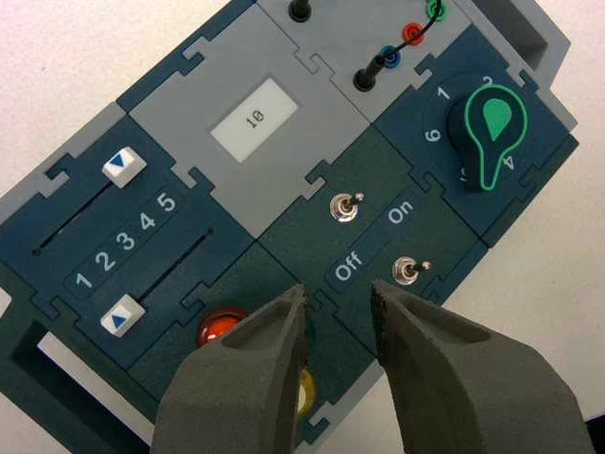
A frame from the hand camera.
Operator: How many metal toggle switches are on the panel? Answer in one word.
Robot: Two
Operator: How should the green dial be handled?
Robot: Grip it gently by its sides and twist it until its pointer lines up with the number you want.
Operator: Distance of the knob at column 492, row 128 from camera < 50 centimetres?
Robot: Yes.
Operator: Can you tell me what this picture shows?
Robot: A robot gripper's dark fingers hover over a task board of interlocking blue, grey and green panels with sliders, switches, buttons, a dial, a small display and plug sockets, on a pale surface.
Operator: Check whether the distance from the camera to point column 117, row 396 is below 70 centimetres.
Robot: Yes.
